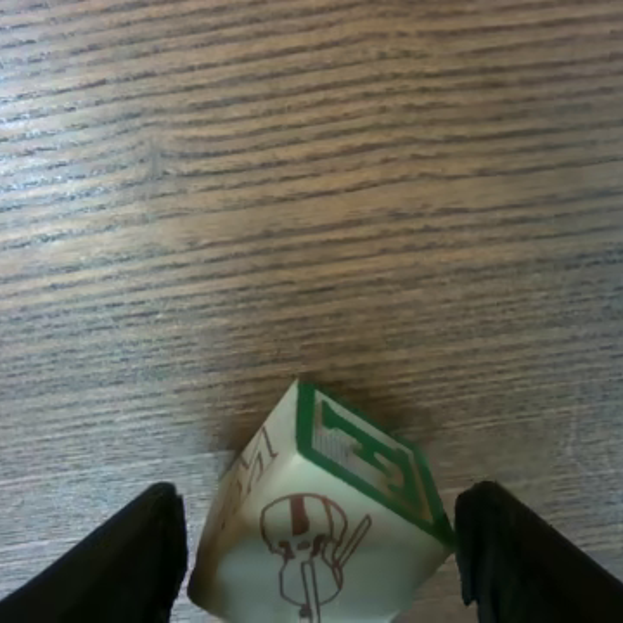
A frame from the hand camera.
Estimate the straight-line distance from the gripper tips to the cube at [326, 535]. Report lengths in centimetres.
0.8 cm

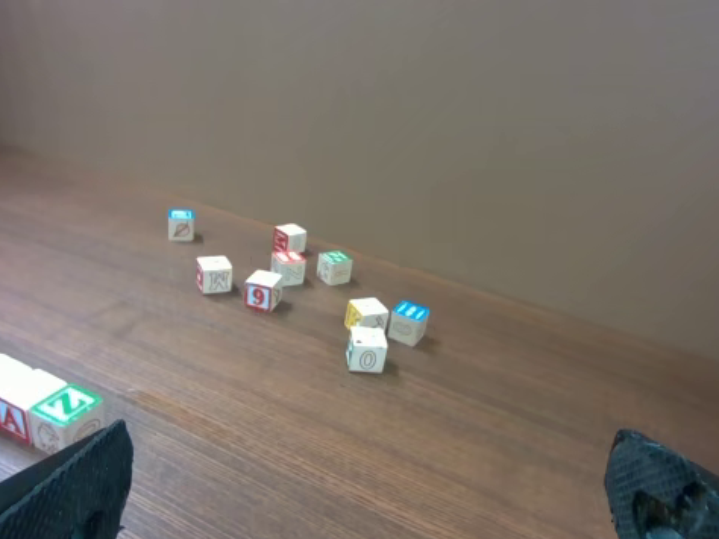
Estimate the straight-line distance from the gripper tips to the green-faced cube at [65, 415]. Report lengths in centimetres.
27.7 cm

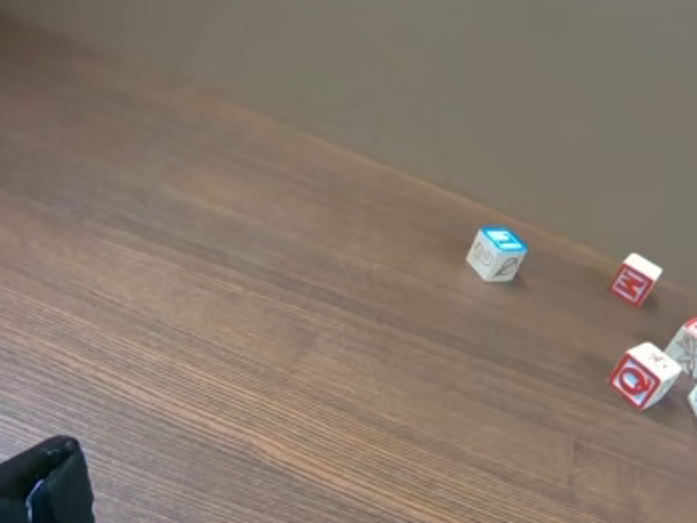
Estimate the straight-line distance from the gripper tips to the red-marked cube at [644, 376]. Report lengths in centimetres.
36.8 cm

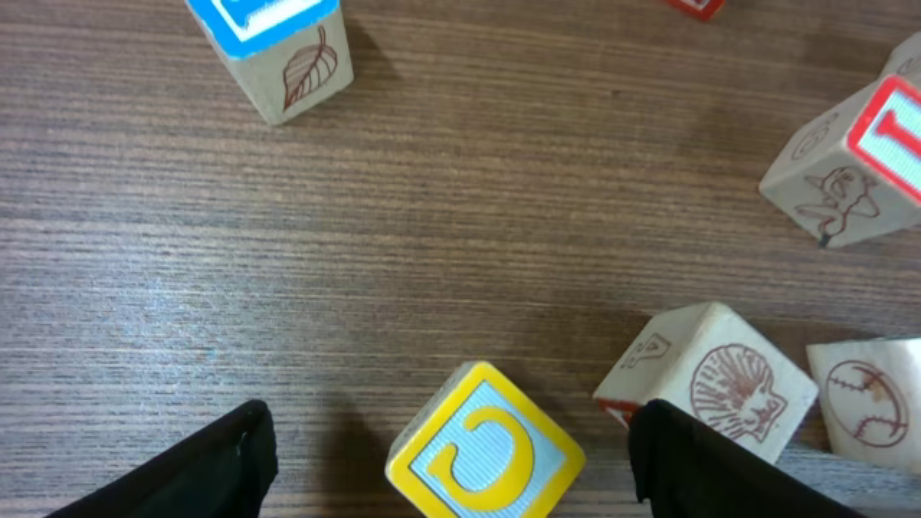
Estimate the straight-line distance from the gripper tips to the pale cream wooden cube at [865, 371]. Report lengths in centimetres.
10.4 cm

